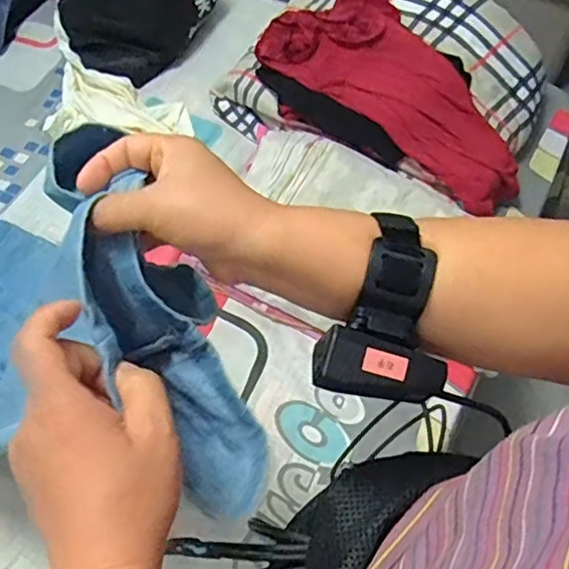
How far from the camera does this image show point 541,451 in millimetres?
252

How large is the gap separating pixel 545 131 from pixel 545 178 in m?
0.105

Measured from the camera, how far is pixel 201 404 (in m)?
0.413

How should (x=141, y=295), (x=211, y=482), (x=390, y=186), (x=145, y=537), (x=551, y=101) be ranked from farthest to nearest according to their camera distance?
(x=551, y=101), (x=390, y=186), (x=211, y=482), (x=141, y=295), (x=145, y=537)

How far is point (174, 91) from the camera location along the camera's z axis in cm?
132.8

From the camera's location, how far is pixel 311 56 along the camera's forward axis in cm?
109.1

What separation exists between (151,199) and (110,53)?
1118 millimetres

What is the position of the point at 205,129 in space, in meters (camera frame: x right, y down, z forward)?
(-0.163, -0.322, 1.273)

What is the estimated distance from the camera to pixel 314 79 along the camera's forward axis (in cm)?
106.4

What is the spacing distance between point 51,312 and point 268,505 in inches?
24.53

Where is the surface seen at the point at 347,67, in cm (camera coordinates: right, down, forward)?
(10.8, -37.3, 105.5)

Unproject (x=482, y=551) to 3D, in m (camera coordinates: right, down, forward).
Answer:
(0.080, 0.108, 0.259)

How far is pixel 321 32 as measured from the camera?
3.629 feet

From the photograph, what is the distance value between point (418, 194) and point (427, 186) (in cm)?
3.2

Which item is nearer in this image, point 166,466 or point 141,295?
point 166,466

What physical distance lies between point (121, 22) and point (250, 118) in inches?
13.43

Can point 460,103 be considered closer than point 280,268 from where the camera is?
No

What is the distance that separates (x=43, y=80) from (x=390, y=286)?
51.60 inches

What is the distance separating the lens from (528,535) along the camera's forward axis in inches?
9.43

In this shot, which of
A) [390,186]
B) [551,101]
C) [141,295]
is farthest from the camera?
[551,101]

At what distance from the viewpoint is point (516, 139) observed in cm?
112.1

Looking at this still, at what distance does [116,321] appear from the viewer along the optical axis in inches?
15.77

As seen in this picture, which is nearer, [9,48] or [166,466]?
[166,466]
